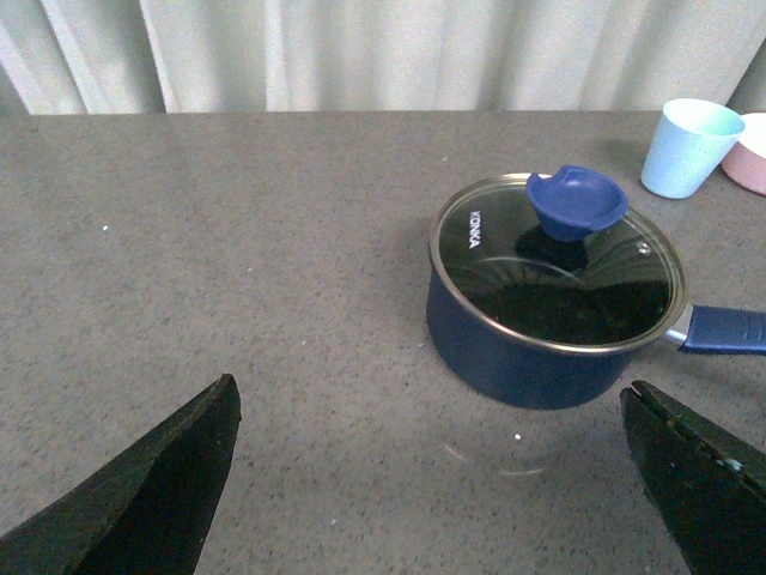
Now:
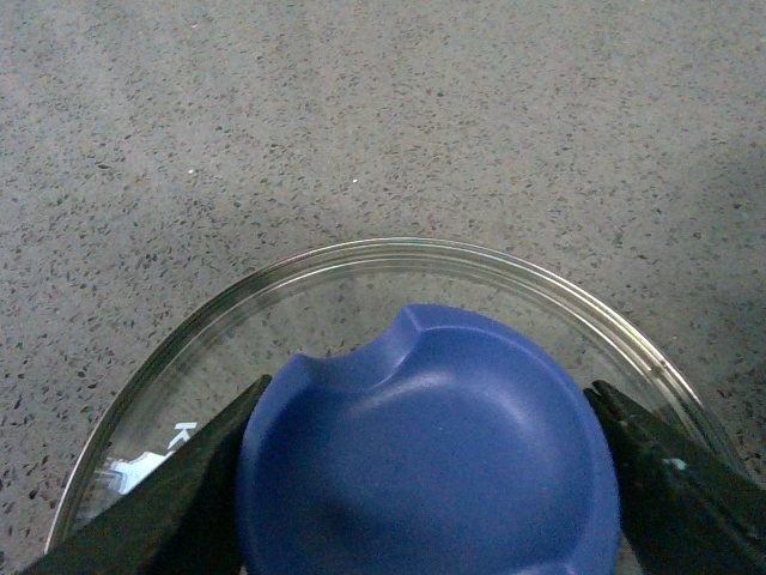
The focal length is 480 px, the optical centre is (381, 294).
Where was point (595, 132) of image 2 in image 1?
[351, 225]
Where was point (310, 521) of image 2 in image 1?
moved
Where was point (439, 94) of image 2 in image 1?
[278, 219]
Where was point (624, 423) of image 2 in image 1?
on the gripper
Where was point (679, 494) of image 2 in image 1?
on the gripper
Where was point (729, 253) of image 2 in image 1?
[404, 265]
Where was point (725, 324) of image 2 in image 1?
[401, 292]
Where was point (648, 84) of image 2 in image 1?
[374, 196]
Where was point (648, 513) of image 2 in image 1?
on the gripper
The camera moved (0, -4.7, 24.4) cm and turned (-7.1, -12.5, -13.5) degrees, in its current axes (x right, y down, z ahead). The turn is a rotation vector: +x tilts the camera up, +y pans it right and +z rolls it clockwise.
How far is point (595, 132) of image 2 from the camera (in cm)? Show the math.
In image 1: (351, 225)
Lens distortion: small
With the camera's turn undone = (351, 225) rotated by (7.1, 12.5, 13.5) degrees = (481, 169)
Shift in x = 481 - 595 = -114 px
Pixels from centre = 481 - 381 = 100 px
Depth = (focal length * move right - pixels from centre * move ahead) / shift = (480 * 0 - 100 * 24.4) / (-114) = (0 - 2440) / (-114) = -2440 / (-114) = 21.4 cm
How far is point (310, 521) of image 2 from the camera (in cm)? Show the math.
In image 1: it moved, so can't triangulate
Depth by eye ~ 7.6 cm
